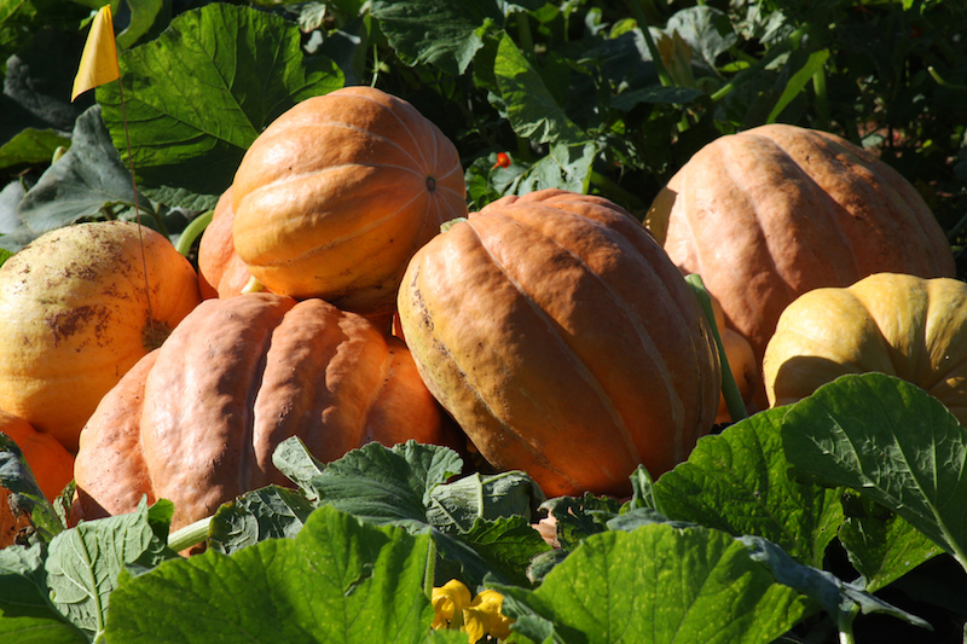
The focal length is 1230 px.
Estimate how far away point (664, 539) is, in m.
1.19
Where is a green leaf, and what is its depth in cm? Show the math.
Position in the image: (284, 590)
Endpoints: (110, 611), (424, 573)
Apparent size = sqrt((424 - 110)^2 + (611 - 573)^2) = 316 px
Actual size ≈ 30.3 cm
Distance = focal length * actual size / apparent size = 1230 * 30.3 / 316 = 117.9 cm
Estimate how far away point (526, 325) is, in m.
1.62
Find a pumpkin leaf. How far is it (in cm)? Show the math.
Position in the image: (752, 491)
Endpoints: (679, 464), (839, 524)
Apparent size = sqrt((839 - 679)^2 + (524 - 464)^2) = 171 px
Actual size ≈ 19.2 cm
Distance = focal length * actual size / apparent size = 1230 * 19.2 / 171 = 138.1 cm
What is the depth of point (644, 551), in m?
1.19
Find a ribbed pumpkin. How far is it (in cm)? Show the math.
Position in the image: (247, 406)
Endpoints: (76, 460), (410, 359)
Apparent size = sqrt((410 - 76)^2 + (460 - 359)^2) = 349 px
Actual size ≈ 48.7 cm
Distance = focal length * actual size / apparent size = 1230 * 48.7 / 349 = 171.6 cm
